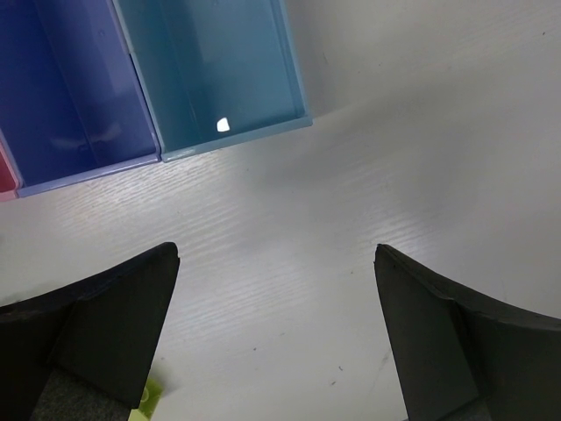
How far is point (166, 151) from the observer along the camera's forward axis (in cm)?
16.6

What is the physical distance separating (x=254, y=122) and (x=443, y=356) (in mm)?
184

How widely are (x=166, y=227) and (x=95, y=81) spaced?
107 mm

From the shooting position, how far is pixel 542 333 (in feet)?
0.169

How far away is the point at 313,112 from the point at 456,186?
11.5 cm

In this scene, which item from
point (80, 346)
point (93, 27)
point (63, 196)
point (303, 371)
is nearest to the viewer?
point (80, 346)

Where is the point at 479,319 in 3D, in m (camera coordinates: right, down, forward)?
(0.039, 0.023, 0.070)

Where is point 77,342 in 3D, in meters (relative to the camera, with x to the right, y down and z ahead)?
(-0.050, 0.032, 0.080)

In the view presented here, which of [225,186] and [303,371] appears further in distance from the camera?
[303,371]

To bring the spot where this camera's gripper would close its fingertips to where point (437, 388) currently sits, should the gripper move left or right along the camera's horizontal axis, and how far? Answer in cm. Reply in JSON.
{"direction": "right", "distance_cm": 4.4}

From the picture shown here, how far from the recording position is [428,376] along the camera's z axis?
9.3 centimetres

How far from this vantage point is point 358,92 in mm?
228

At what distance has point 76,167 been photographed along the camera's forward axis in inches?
8.28

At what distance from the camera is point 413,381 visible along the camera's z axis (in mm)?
103

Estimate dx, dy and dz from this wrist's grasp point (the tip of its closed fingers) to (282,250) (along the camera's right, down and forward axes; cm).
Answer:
(0.2, 1.2, 10.5)

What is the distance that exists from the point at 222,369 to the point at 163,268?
18.2cm

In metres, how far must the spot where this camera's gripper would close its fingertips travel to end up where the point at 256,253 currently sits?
0.108

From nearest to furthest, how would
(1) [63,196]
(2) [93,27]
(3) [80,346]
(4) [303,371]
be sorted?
(3) [80,346] → (2) [93,27] → (1) [63,196] → (4) [303,371]

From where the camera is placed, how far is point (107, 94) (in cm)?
22.3

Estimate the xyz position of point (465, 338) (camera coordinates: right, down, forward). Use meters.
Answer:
(0.038, 0.028, 0.073)

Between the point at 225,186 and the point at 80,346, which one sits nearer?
the point at 80,346

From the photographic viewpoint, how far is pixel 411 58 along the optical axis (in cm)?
22.3

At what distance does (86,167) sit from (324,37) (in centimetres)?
17.5

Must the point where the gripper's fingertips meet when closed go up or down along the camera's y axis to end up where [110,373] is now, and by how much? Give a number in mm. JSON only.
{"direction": "down", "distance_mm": 27}

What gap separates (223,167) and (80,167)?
89mm

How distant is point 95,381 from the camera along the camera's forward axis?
0.087 m
